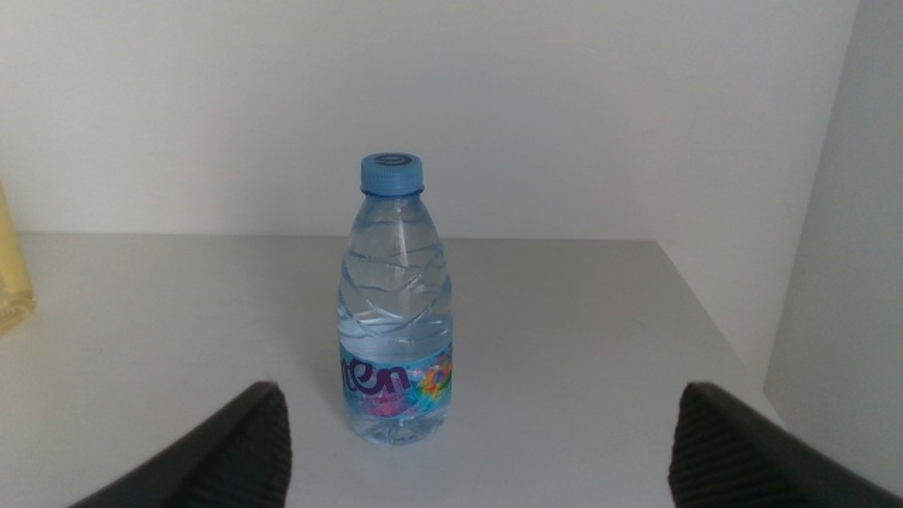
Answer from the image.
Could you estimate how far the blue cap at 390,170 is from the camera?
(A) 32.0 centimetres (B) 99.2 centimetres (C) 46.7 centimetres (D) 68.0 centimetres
(A) 32.0 centimetres
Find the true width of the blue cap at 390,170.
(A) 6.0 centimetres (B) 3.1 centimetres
(B) 3.1 centimetres
